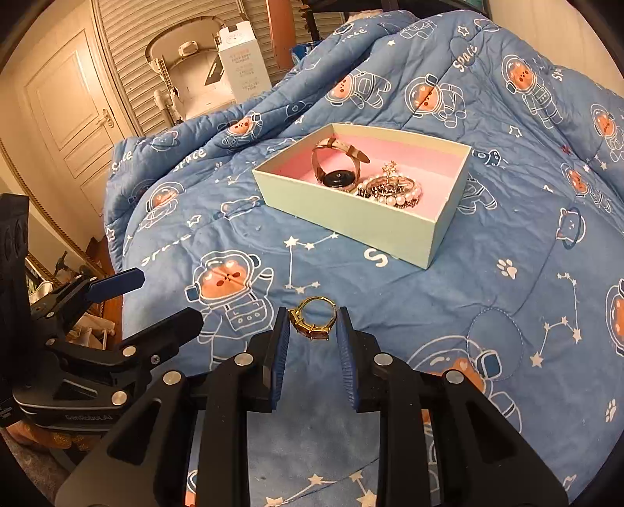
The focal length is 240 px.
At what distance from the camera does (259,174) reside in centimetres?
24.5

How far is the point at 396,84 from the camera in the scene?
0.998ft

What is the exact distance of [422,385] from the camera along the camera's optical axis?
6.9 centimetres

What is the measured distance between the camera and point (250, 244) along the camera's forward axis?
234mm

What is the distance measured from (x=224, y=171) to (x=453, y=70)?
0.421m

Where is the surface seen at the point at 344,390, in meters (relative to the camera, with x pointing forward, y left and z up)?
(0.128, -0.020, -0.084)

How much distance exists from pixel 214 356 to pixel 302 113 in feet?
1.405

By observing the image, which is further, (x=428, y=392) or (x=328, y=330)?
(x=328, y=330)

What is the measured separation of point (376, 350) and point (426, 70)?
0.412 m

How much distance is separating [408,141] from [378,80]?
0.155m

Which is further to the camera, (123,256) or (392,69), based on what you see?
(123,256)

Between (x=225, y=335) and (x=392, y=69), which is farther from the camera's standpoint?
(x=392, y=69)

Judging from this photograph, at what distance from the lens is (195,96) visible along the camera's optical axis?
108.6 centimetres

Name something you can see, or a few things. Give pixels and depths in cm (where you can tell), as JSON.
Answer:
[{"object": "box", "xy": [351, 218], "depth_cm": 19.4}, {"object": "white carton", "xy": [244, 59], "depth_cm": 49.1}, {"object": "panelled door", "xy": [74, 105]}, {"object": "gold ring", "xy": [313, 318]}, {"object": "watch", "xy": [338, 166], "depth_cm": 31.0}, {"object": "blue quilt", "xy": [488, 273], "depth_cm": 15.5}]

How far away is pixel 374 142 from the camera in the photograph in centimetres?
28.6

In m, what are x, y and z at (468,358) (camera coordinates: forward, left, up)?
(0.121, -0.103, -0.070)

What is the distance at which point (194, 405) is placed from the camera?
0.210ft

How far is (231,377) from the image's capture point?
0.224 feet
